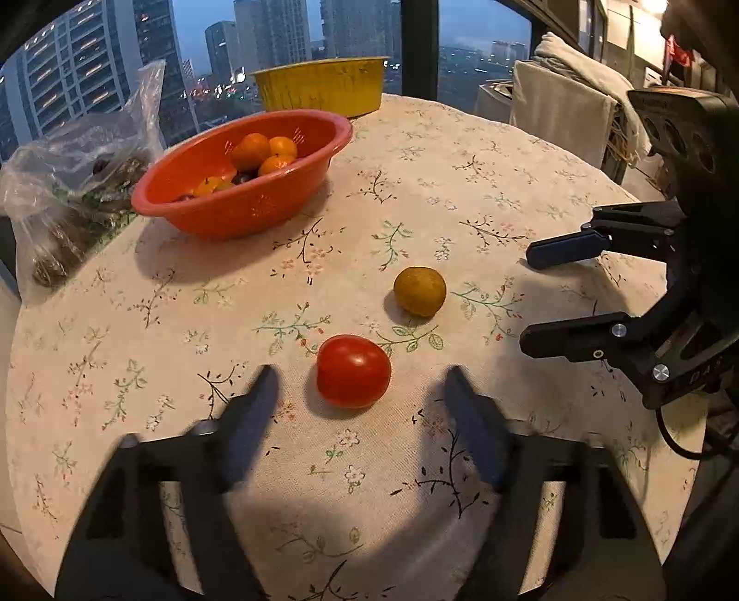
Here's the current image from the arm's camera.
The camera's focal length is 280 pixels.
What is the distance between the camera and the desk at x=463, y=151? A rough figure will do. -> 289 mm
depth check: the surface at x=505, y=405 vs the surface at x=536, y=287, which is farther -> the surface at x=536, y=287
Where along the depth axis is the tomato at x=353, y=371, counting from the camera? A rough figure will do. -> 107 mm
From this vantage point, how far off is the surface at x=347, y=318? A rough figure will do. -> 153 mm
